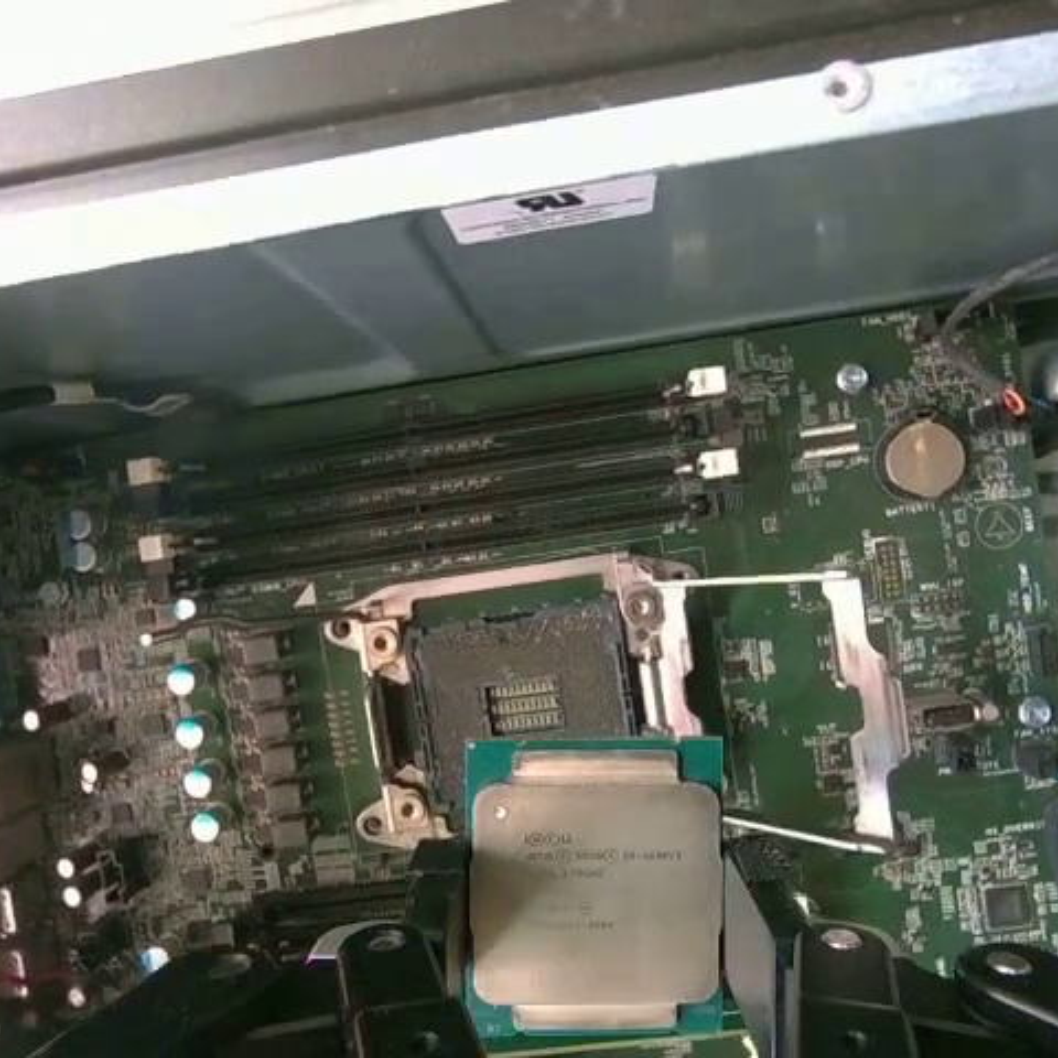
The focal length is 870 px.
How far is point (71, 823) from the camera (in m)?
0.252
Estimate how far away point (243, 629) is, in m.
0.246
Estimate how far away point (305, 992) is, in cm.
10.2
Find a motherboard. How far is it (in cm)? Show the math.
Position in the image: (759, 538)
Opposite edges: (52, 751), (1051, 624)
Span in pixels = √((1051 - 52)² + (751 - 624)²) = 1007 px
True span ≈ 28.2 cm
Distance = focal length × true span / span in pixels = 870 × 28.2 / 1007 = 24.4 cm
